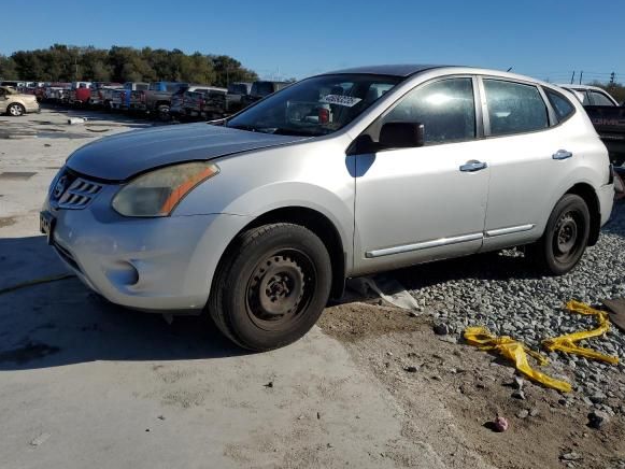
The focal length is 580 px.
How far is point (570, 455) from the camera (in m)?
2.635
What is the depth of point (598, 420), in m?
2.934
